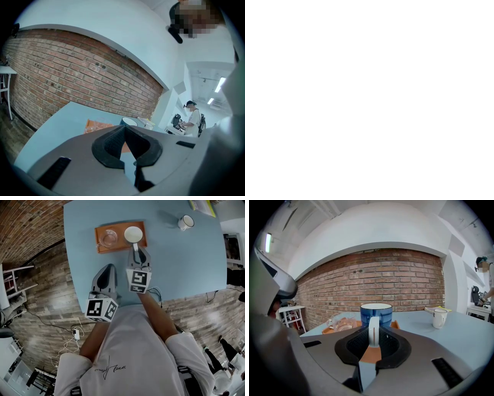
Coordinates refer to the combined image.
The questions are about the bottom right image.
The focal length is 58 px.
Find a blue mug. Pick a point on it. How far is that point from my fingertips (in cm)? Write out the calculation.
Where the fingertips would meet: at (370, 325), depth ~ 10.7 cm
Blue mug: at (376, 313), depth ~ 11.3 cm
Ahead = object depth - fingertip depth = 11.3 - 10.7 = 0.6 cm
Right of the fingertips ~ 1.2 cm
Down from the fingertips ~ -2.2 cm
Total distance = sqrt(ahead**2 + right**2 + down**2) = sqrt(0.6**2 + 1.2**2 + (-2.2)**2) = 2.6 cm
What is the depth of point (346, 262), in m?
0.586
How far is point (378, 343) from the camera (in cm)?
9.0
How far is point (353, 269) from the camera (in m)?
0.579
